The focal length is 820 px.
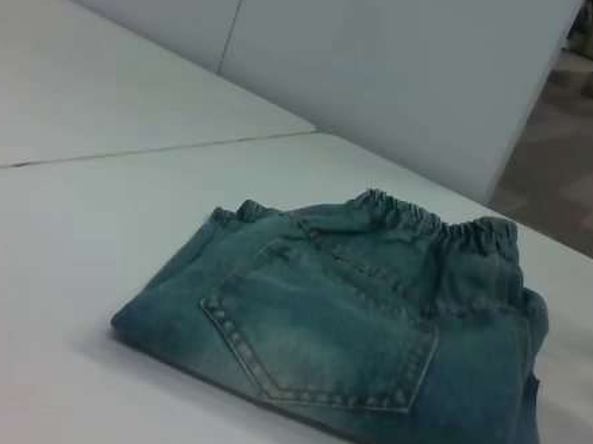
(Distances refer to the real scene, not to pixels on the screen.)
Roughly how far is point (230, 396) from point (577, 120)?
595.6cm

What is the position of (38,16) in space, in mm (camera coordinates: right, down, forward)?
(-332, -265, 1036)

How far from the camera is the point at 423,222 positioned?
606 millimetres

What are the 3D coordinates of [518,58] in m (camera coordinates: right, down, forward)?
(0.240, -0.179, 0.918)

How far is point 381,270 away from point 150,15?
716 millimetres

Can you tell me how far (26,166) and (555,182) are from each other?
14.130ft

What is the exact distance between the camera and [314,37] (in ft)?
3.38

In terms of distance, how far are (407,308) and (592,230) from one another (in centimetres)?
365.9

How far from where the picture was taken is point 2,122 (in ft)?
2.17

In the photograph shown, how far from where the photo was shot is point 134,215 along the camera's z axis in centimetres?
58.6

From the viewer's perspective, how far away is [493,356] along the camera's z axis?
19.04 inches

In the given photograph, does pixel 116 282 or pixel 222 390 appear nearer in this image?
pixel 222 390

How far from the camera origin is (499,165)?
951mm

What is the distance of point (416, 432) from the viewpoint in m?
0.42

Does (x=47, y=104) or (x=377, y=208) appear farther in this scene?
(x=47, y=104)

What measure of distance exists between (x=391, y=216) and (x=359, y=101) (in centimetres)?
43.8

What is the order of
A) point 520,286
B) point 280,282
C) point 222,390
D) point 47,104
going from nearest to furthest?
point 222,390
point 280,282
point 520,286
point 47,104

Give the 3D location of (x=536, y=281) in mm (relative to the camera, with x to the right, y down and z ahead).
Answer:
(211, 52, 752)

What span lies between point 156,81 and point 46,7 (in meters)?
0.27

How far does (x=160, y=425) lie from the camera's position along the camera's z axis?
15.07 inches

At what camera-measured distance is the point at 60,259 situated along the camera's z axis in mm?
489

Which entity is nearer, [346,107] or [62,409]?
[62,409]

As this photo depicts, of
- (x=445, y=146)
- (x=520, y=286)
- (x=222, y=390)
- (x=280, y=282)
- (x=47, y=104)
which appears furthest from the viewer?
(x=445, y=146)
